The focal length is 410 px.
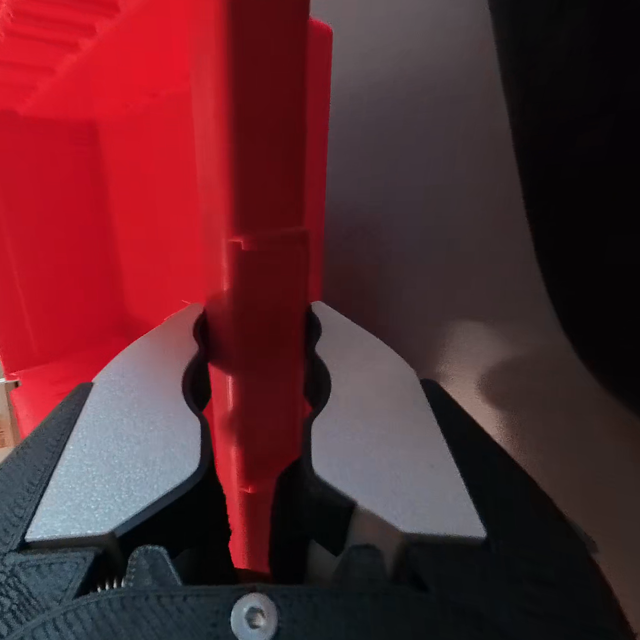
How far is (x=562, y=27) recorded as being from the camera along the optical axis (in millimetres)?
91

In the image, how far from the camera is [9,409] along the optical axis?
4.426ft

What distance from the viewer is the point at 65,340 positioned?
30.4cm

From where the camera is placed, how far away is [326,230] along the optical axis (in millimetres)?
168

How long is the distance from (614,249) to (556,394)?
43 mm

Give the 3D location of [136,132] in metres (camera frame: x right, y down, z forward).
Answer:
(-0.105, -0.105, 0.219)

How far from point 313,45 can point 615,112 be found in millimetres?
78

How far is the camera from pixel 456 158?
0.422 feet

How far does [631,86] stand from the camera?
8.5cm

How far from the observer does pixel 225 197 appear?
9.6 cm

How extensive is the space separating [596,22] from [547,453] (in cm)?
9.7

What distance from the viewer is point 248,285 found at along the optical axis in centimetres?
10.5

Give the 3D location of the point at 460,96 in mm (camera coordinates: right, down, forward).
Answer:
(37, -63, 126)

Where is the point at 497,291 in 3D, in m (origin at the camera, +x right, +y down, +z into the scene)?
(0.047, -0.008, 0.124)

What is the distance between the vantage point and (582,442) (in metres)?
0.11

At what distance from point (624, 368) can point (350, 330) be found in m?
0.06
